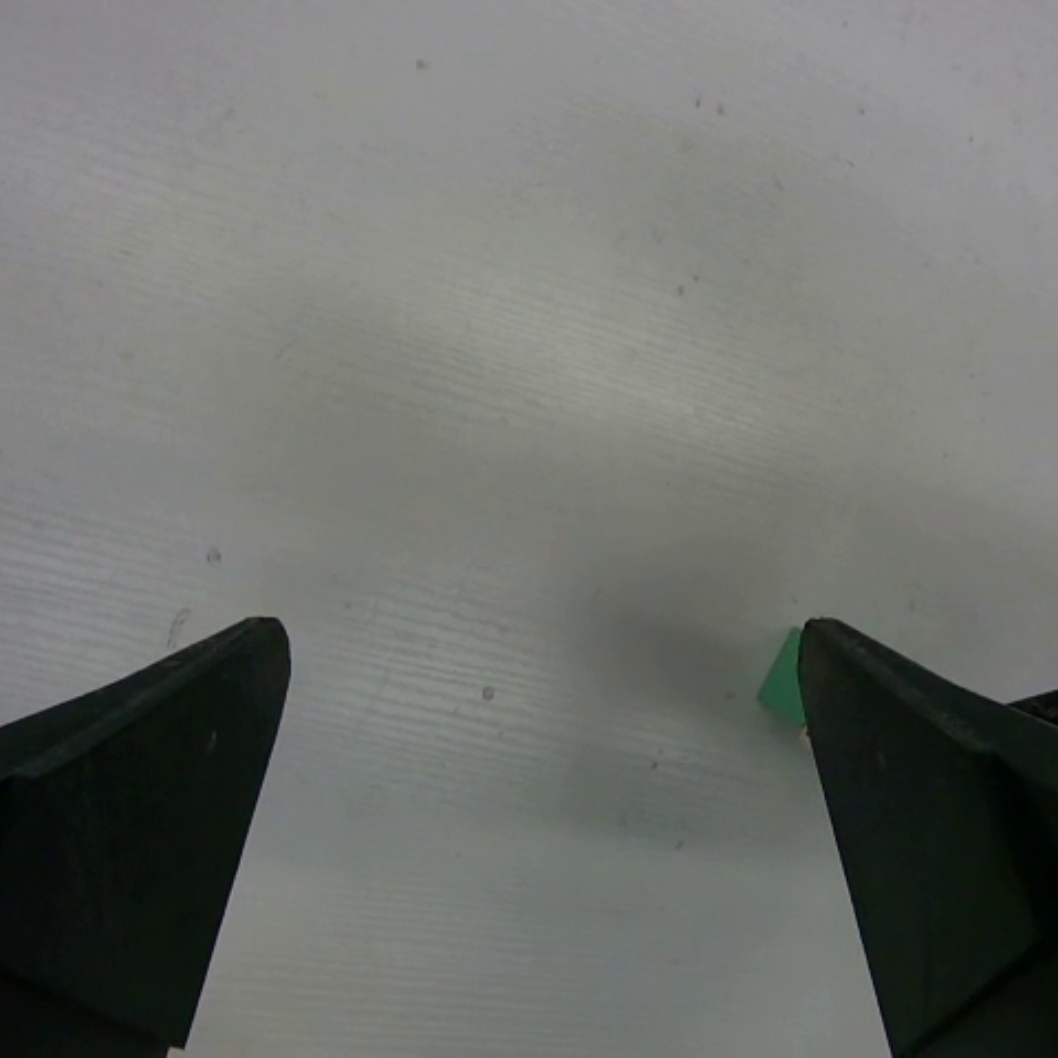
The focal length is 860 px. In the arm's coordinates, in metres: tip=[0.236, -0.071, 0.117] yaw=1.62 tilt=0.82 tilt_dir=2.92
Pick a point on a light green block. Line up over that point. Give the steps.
Light green block: pixel (781, 673)
Going straight down, the gripper lands at: (445, 593)
Error right in the image ≈ 0.114 m
Error up in the image ≈ -0.032 m
Image right, in the arm's axes = (cos(yaw), sin(yaw)) = (cos(1.62), sin(1.62)) = (-0.049, 0.999)
Image up, in the arm's axes = (-sin(yaw), cos(yaw)) = (-0.999, -0.049)
Move = error right × image right + error up × image up = 0.114 × (-0.049, 0.999) + (-0.032) × (-0.999, -0.049) = (0.026, 0.115) m
Target = tip + move = (0.236, -0.071) + (0.026, 0.115) = (0.262, 0.044) m
Length of the move = √(0.026² + 0.115²) = 0.118 m
Lined up before moving (within 0.02 m)? 0.118 ≥ 0.02, so no
